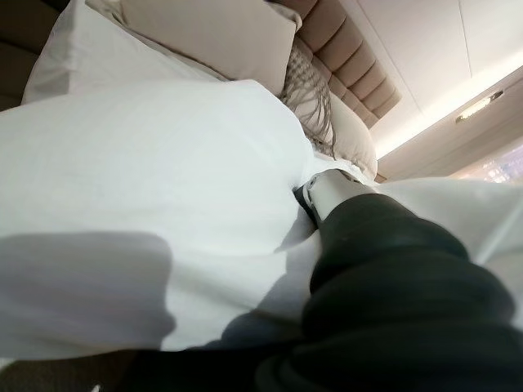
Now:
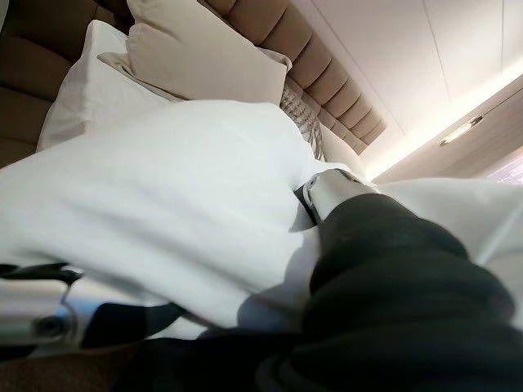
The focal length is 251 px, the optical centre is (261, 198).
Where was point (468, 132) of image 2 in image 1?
[487, 108]
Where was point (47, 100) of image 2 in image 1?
[33, 52]
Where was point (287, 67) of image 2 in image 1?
[296, 25]
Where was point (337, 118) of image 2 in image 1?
[349, 87]
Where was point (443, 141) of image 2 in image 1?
[459, 117]
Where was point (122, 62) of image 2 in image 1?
[112, 9]
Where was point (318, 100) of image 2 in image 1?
[329, 66]
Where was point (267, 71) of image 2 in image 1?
[274, 29]
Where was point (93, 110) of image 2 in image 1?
[79, 59]
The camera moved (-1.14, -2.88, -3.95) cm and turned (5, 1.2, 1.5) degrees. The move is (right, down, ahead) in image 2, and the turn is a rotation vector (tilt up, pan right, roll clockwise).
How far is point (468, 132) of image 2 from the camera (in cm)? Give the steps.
Match in image 1: (487, 108)
Lens distortion: small
Without the rotation = (487, 108) rotated by (-5, -1.2, -1.5) degrees = (470, 128)
Shift in y = 128 - 132 = -4 px, too small to triangulate
Depth: about 239.3 cm
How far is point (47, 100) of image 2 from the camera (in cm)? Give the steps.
Match in image 1: (33, 52)
Lens distortion: small
Without the rotation = (33, 52) rotated by (-5, -1.2, -1.5) degrees = (30, 83)
Shift in x = 30 - 47 = -17 px
Pixels from centre = 30 - 261 = -231 px
Depth = (focal length * move right - pixels from centre * move ahead) / shift = (251 * (-1.14) - (-231) * (-3.95)) / (-17) = (-286.14 - 912.45) / (-17) = -1198.59 / (-17) = 70.5 cm
